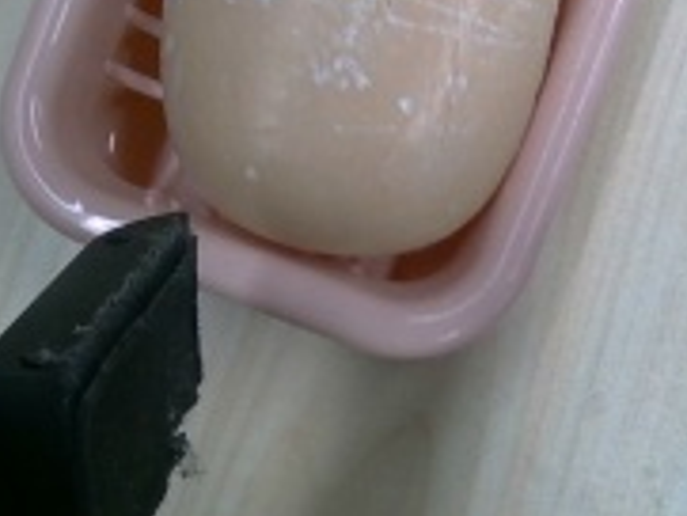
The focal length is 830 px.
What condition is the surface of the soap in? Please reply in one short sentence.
It is scuffed, with pale scratches and small white flecks.
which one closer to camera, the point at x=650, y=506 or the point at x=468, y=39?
The point at x=468, y=39 sits closer.
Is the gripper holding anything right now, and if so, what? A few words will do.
Nothing that can be seen
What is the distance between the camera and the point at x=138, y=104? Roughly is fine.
It's roughly 6 in from the lens.
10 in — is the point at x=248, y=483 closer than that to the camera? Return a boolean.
True
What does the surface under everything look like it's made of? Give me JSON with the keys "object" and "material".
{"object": "tabletop", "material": "wood or wood-look laminate"}
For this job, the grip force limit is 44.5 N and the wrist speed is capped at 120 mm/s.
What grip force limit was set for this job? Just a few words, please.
44.5 N
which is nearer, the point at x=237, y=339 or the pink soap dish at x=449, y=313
Going with the pink soap dish at x=449, y=313.
